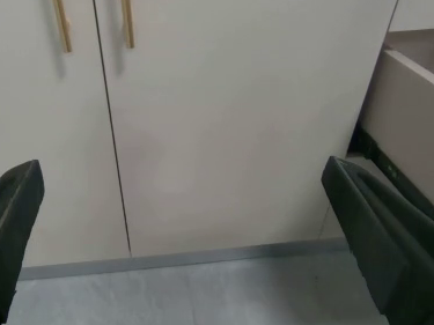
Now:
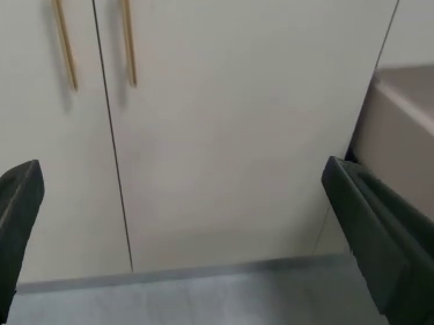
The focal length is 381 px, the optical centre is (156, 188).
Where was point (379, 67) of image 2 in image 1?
[391, 34]
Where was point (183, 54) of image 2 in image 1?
[183, 18]
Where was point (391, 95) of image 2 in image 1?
[407, 61]
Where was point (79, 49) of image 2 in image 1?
[73, 10]
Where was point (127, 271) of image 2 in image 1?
[126, 256]
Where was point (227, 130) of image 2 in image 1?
[229, 102]
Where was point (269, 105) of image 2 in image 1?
[273, 76]
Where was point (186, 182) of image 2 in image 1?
[187, 159]
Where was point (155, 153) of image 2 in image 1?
[154, 127]
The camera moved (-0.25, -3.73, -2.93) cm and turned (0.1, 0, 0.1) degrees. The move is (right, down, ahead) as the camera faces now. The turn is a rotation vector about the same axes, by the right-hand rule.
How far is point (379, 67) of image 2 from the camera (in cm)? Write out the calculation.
Same point in image 1: (391, 34)
Lens distortion: small
Corrected for the turn = (391, 34) rotated by (-0.1, 0, -0.1) degrees = (391, 34)
Shift in y = 34 - 67 = -33 px
Pixels from centre = 34 - 188 = -154 px
Depth = (focal length * move down - pixels from centre * move ahead) / shift = (381 * (-3.73) - (-154) * (-2.93)) / (-33) = (-1421.13 - 451.22) / (-33) = -1872.35 / (-33) = 56.7 cm
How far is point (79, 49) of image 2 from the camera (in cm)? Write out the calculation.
Same point in image 1: (73, 10)
Lens distortion: small
Corrected for the turn = (73, 10) rotated by (-0.1, 0, -0.1) degrees = (73, 11)
Shift in y = 11 - 49 = -38 px
Pixels from centre = 11 - 188 = -177 px
Depth = (focal length * move down - pixels from centre * move ahead) / shift = (381 * (-3.73) - (-177) * (-2.93)) / (-38) = (-1421.13 - 518.61) / (-38) = -1939.74 / (-38) = 51.0 cm
